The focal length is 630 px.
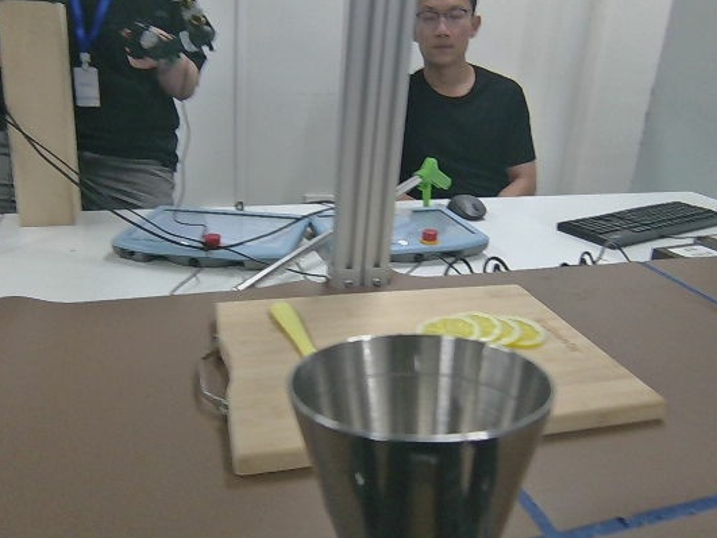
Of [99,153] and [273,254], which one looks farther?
[99,153]

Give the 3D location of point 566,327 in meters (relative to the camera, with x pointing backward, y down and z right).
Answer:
(-0.601, 0.056, 0.199)

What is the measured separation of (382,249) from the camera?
683 mm

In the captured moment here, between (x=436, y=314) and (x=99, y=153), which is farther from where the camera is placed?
(x=99, y=153)

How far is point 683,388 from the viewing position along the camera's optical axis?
0.543 metres

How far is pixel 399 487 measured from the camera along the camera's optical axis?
9.8cm

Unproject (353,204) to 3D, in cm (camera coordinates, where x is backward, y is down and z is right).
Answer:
(-65.4, -6.7, -0.6)

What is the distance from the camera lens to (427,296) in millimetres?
650

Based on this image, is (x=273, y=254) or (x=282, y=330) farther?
(x=273, y=254)

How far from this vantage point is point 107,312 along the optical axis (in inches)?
24.32

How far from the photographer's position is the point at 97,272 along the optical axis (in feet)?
3.199

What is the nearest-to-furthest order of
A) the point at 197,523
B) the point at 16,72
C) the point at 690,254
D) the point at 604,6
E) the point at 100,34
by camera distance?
1. the point at 197,523
2. the point at 690,254
3. the point at 16,72
4. the point at 100,34
5. the point at 604,6

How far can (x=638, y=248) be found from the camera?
4.053 feet

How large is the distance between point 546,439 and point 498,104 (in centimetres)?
145.8

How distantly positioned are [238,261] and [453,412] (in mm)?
889

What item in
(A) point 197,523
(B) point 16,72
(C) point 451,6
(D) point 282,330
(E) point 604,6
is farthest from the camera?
(E) point 604,6

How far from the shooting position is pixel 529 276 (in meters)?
0.771

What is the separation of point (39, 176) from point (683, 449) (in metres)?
1.098

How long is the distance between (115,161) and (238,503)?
128.4 centimetres

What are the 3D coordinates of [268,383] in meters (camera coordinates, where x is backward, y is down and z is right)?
(-0.479, 0.087, -0.069)

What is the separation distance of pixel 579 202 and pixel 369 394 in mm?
1523

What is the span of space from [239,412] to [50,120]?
2.921 ft

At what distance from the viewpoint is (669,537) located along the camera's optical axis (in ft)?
1.238
